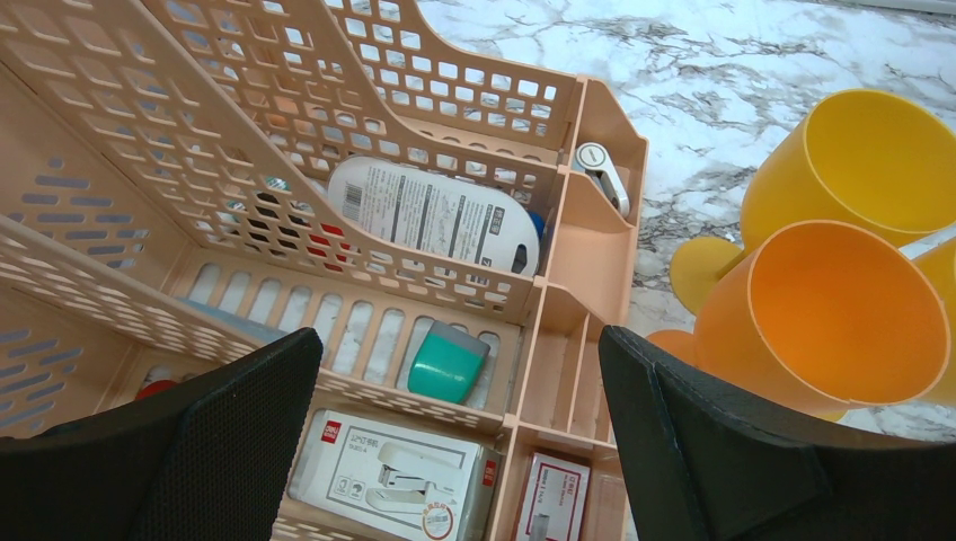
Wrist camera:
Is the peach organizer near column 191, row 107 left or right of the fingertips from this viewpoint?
left
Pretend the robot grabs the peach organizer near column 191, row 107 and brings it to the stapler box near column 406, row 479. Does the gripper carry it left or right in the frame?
right
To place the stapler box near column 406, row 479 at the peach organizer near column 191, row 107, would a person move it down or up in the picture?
up
